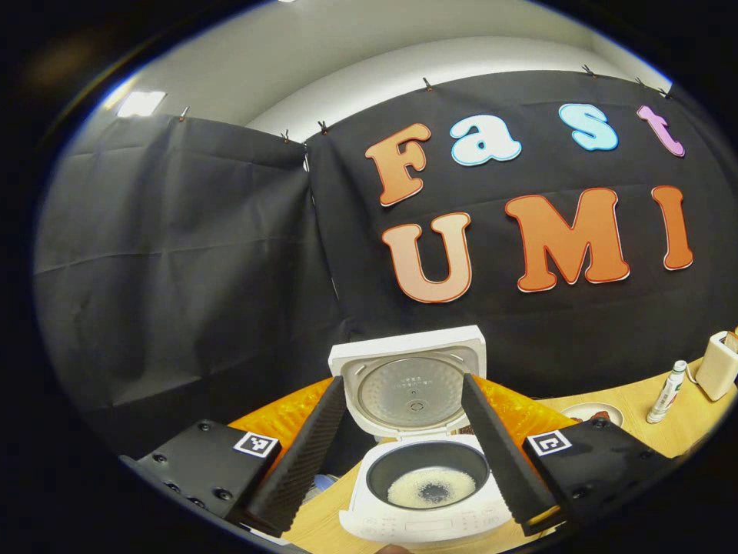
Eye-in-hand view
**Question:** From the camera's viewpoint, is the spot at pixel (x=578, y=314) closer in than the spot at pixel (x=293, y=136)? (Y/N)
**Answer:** Y.

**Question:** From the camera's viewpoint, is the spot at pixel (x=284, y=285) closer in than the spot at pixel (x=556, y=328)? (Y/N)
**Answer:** N.

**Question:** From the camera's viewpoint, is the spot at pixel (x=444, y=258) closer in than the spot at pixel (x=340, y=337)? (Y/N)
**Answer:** Y.

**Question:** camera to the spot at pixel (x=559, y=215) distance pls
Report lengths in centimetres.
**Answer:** About 51.1 centimetres.

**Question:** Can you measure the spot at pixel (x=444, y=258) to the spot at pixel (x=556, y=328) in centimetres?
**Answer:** About 44.0 centimetres.

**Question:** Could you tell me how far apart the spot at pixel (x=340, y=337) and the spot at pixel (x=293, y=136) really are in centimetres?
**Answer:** About 126.1 centimetres.

